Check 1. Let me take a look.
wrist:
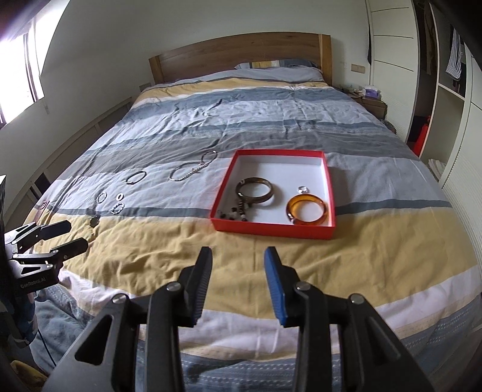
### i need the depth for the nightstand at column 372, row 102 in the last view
about 1163 mm

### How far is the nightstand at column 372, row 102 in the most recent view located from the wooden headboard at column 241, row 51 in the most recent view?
about 1310 mm

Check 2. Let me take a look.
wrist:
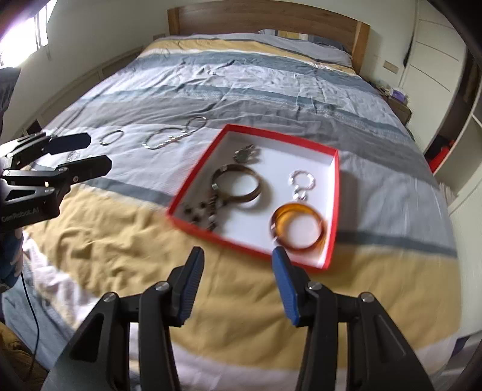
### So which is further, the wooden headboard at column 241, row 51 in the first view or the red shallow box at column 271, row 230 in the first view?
the wooden headboard

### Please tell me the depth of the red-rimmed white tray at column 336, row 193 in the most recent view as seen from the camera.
about 237 mm

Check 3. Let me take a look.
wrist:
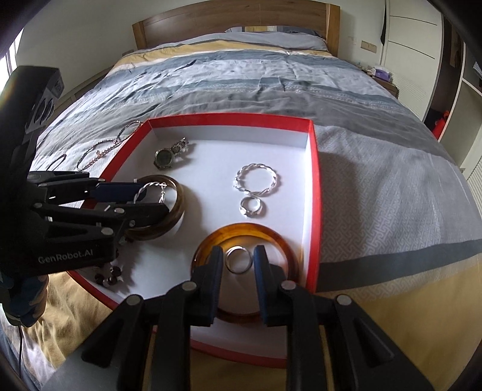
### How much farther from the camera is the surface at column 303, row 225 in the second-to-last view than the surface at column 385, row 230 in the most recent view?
121 mm

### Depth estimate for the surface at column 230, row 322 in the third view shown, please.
about 99 mm

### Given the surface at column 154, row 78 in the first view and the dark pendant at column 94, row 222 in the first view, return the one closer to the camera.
the dark pendant at column 94, row 222 in the first view

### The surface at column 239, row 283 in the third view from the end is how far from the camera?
about 246 mm

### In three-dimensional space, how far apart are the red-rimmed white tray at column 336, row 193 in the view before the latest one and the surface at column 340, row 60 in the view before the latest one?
about 1359 mm

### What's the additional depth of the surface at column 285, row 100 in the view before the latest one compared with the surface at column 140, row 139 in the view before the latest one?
about 108 mm

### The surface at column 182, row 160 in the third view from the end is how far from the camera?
about 512 mm

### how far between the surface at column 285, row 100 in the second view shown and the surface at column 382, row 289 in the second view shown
about 514 mm

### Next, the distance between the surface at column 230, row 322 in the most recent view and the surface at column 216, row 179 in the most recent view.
about 129 mm

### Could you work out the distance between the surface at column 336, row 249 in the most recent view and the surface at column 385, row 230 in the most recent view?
about 55 mm

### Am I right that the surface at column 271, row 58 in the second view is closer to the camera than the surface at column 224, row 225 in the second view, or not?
no

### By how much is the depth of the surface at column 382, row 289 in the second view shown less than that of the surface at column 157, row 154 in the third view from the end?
386 mm

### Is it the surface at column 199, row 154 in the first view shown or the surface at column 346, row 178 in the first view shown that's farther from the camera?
the surface at column 199, row 154 in the first view shown

